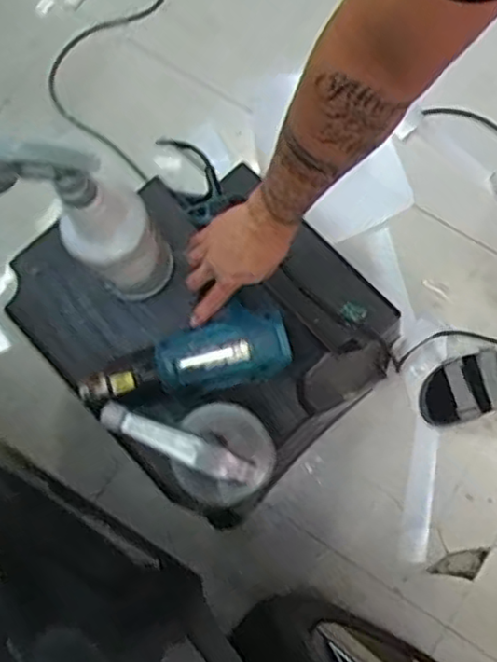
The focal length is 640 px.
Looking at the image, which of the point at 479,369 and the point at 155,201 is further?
the point at 479,369

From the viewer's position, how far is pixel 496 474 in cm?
110.7

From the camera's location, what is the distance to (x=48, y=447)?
3.606 ft

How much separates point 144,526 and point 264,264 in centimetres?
66.8

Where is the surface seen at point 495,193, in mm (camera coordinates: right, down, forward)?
(461, -257, 1187)

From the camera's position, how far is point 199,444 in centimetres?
43.3

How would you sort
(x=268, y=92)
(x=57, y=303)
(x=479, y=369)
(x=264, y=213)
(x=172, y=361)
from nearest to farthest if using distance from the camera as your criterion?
(x=264, y=213) < (x=172, y=361) < (x=57, y=303) < (x=479, y=369) < (x=268, y=92)

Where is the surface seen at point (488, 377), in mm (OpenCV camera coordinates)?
(405, 78, 1077)

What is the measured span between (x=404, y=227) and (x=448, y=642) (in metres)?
0.722

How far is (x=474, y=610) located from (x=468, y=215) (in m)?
0.695

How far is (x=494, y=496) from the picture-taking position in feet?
3.611

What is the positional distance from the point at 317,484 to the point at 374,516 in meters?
0.112

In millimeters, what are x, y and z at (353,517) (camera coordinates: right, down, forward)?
(182, 323, 1109)

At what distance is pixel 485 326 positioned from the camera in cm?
116.6

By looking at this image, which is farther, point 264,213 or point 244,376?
point 244,376

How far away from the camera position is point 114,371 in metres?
0.688

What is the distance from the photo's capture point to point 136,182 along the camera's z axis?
1727mm

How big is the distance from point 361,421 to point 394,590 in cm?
28.2

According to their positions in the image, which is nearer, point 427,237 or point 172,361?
point 172,361

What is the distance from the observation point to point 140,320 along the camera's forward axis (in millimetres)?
791

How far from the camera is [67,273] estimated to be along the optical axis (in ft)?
2.521

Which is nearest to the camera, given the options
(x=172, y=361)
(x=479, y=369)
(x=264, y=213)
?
(x=264, y=213)

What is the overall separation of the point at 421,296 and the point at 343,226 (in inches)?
7.60
